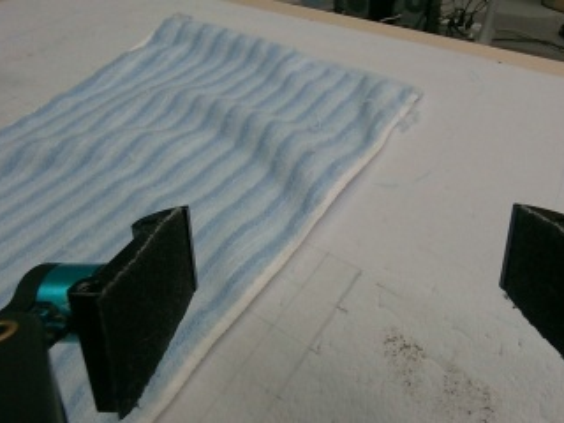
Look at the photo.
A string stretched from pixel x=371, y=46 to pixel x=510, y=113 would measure 0.149 m.
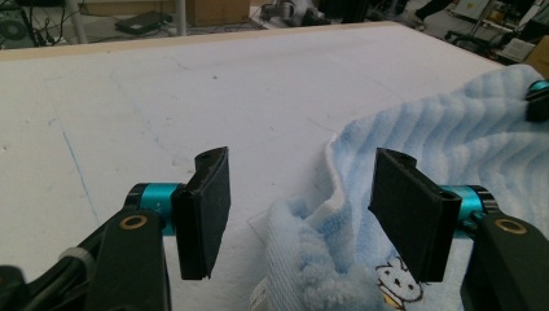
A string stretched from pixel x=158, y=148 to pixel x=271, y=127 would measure 0.095 m.
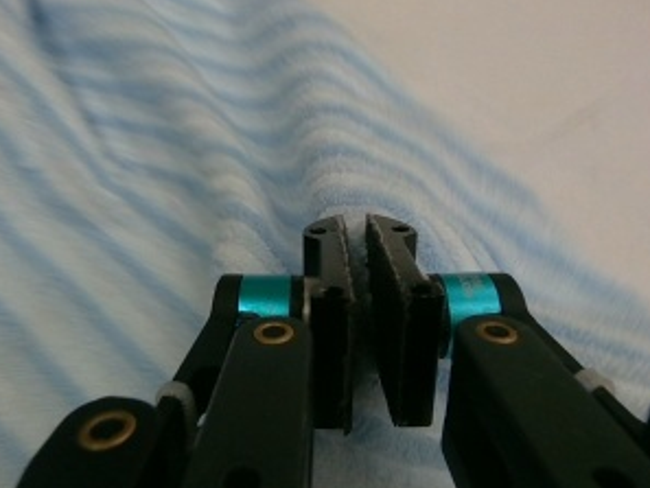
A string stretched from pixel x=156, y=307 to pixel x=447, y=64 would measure 0.166 m.
